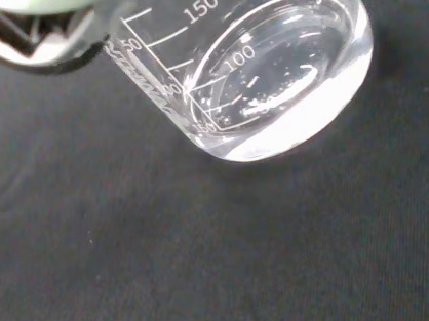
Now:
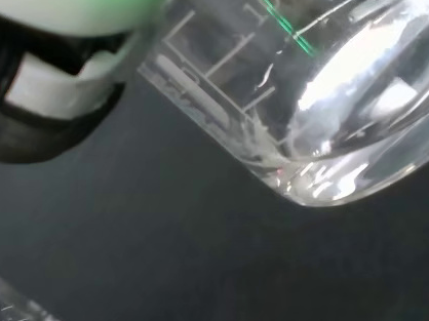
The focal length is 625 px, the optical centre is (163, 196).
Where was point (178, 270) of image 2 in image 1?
[0, 120]
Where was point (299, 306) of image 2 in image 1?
[94, 143]
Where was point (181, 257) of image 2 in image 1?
[4, 108]
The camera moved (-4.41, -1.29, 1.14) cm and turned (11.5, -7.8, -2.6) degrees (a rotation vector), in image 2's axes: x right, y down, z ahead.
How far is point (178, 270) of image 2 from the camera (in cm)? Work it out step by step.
Same point in image 1: (0, 120)
Lens distortion: small
With the camera's turn undone = (0, 120) rotated by (-11.5, 7.8, 2.6) degrees = (90, 241)
Parallax in x = 90 - 178 = -88 px
Pixels from centre = 90 - 163 = -73 px
Depth = (focal length * move right - pixels from centre * move ahead) / parallax = (625 * (-4.41) - (-73) * 1.14) / (-88) = (-2756.25 - (-83.22)) / (-88) = -2673.03 / (-88) = 30.4 cm
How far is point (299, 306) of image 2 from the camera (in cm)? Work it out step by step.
Same point in image 1: (94, 143)
Lens distortion: small
With the camera's turn undone = (94, 143) rotated by (-11.5, 7.8, 2.6) degrees = (179, 268)
Parallax in x = 179 - 299 = -120 px
Pixels from centre = 179 - 163 = 16 px
Depth = (focal length * move right - pixels from centre * move ahead) / parallax = (625 * (-4.41) - 16 * 1.14) / (-120) = (-2756.25 - 18.24) / (-120) = -2774.49 / (-120) = 23.1 cm
